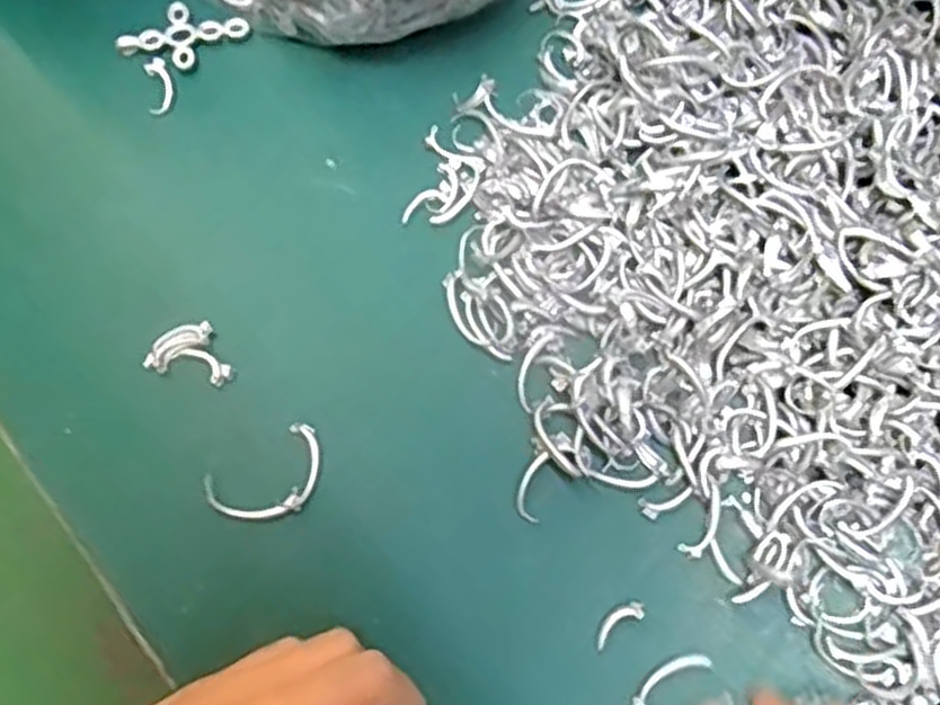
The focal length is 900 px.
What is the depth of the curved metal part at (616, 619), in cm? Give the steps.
Endpoints: (596, 643), (644, 604)
Physical size ≈ 2.1 cm
Size in the image = √((644 − 596)² + (643 − 604)²) = 62 px
Depth = focal length × physical size / size in the image = 900 × 2.1 / 62 = 30.5 cm
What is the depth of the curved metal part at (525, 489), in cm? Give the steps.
Endpoints: (540, 450), (526, 521)
Physical size ≈ 2.5 cm
Size in the image = √((540 − 526)² + (521 − 450)²) = 72 px
Depth = focal length × physical size / size in the image = 900 × 2.5 / 72 = 31.2 cm
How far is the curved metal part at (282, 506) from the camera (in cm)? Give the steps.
Endpoints: (211, 508), (320, 444)
Physical size ≈ 4.3 cm
Size in the image = √((320 − 211)² + (508 − 444)²) = 126 px
Depth = focal length × physical size / size in the image = 900 × 4.3 / 126 = 30.7 cm
